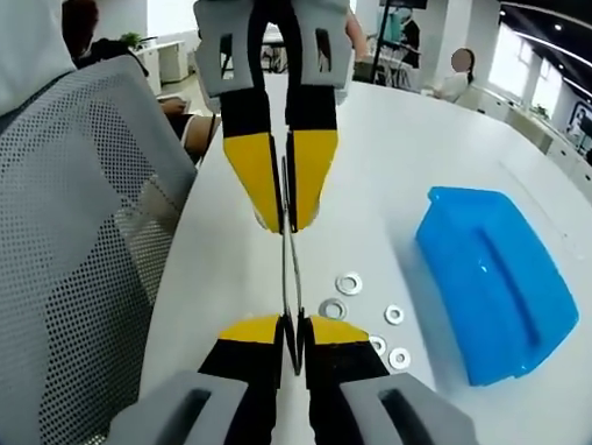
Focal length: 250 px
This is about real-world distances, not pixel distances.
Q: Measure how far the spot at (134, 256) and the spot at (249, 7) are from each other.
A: 21.0 cm.
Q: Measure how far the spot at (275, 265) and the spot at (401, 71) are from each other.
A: 255.7 cm.
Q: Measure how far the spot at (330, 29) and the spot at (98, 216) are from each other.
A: 21.0 cm.
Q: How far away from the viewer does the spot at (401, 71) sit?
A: 194.6 cm.
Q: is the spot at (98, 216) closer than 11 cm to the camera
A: No.
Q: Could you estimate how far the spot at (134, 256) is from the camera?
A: 18.6 cm.
